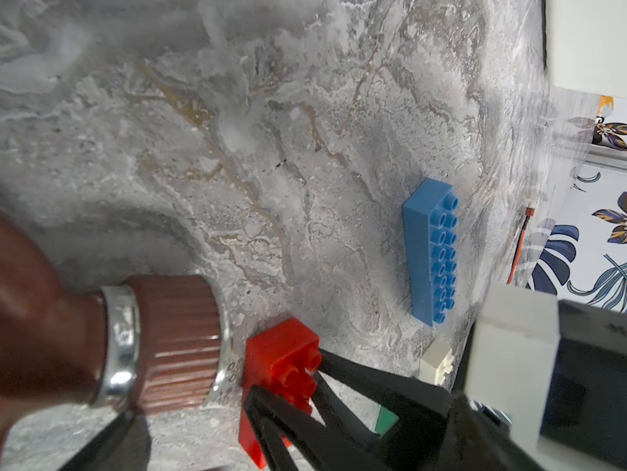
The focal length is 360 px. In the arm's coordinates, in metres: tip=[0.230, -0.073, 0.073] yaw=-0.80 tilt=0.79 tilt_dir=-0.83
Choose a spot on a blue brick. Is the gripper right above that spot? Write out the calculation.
Blue brick: pixel (428, 218)
Going straight down, the gripper lands at: (180, 312)
Offset right in the image ≈ 0.158 m
Offset up in the image ≈ -0.011 m (as if seen from straight overhead; perspective puts the point's pixel above the landing spot)
Image right, in the arm's axes = (cos(yaw), sin(yaw)) = (cos(-0.80), sin(-0.80)) = (0.697, -0.717)
Image up, in the arm's axes = (-sin(yaw), cos(yaw)) = (0.717, 0.697)
Move = offset right × image right + offset up × image up = 0.158 × (0.697, -0.717) + (-0.011) × (0.717, 0.697) = (0.102, -0.121) m
New position = tip + move = (0.230, -0.073) + (0.102, -0.121) = (0.332, -0.194) m
Length of the move = √(0.102² + (-0.121)²) = 0.158 m
Lined up (within 0.02 m)? 0.158 ≥ 0.02, so no
